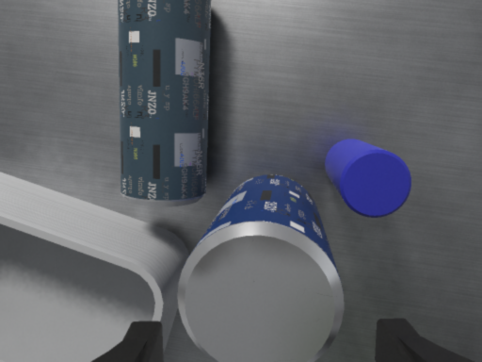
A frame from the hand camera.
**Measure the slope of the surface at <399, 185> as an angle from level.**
0°.

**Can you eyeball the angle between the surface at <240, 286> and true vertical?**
90°.

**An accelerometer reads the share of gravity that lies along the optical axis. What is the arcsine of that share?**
78°.

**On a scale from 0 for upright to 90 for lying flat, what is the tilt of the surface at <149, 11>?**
89°.

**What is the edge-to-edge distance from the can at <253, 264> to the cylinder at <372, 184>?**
0.6 inches.

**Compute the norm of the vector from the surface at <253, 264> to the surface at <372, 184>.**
2.9 inches.

